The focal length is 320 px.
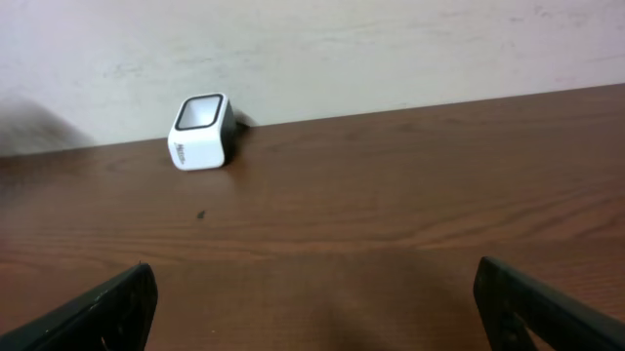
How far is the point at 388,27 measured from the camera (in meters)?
0.520

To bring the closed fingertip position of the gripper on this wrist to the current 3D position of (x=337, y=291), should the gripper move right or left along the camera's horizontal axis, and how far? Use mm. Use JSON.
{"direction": "right", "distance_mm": 25}

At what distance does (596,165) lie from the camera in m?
0.369

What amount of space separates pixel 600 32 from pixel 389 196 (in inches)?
18.18

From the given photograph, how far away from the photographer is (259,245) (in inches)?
13.66

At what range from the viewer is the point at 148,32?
0.549 metres

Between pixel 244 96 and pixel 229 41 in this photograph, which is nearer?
pixel 229 41

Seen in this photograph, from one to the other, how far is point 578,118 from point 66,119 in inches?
36.38

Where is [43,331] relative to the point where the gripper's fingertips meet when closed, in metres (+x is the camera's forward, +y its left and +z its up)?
(-0.036, 0.049, 0.006)

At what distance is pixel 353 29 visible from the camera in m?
0.526

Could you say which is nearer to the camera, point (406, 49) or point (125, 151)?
point (406, 49)

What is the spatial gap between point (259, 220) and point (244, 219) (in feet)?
0.065

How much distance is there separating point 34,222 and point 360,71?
1.844 ft

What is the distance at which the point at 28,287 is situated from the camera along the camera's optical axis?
347mm

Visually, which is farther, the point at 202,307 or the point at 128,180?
the point at 128,180

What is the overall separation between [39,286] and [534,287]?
45.4 centimetres

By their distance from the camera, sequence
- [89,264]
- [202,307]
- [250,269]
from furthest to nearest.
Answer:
[89,264] → [250,269] → [202,307]

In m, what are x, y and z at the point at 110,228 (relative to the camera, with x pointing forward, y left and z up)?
(0.415, 0.263, -0.072)

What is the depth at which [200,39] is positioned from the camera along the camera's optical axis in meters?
0.550

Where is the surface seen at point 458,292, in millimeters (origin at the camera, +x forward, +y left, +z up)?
(262, -124, -98)

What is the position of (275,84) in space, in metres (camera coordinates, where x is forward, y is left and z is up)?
(0.583, 0.062, 0.165)

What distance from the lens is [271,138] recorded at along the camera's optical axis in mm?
570

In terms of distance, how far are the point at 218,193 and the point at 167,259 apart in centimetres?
12.2

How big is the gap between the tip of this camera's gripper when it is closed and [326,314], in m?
0.188

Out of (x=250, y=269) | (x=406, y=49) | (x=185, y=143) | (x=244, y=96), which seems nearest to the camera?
(x=250, y=269)

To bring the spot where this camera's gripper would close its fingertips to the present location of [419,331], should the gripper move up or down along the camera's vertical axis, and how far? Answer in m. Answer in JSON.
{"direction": "down", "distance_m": 0.085}

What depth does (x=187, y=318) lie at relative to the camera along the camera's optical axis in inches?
11.07
